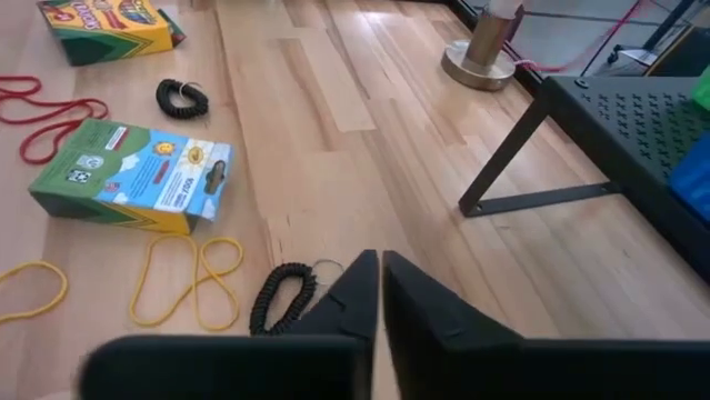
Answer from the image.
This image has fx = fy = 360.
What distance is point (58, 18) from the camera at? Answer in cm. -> 33.3 cm
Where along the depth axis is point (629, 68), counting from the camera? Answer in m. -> 2.519 m
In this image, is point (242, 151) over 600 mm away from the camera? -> Nope
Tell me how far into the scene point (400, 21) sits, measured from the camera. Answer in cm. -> 55.2 cm
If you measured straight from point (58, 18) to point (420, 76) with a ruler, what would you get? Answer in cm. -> 38.6 cm
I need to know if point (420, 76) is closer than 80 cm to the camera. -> Yep
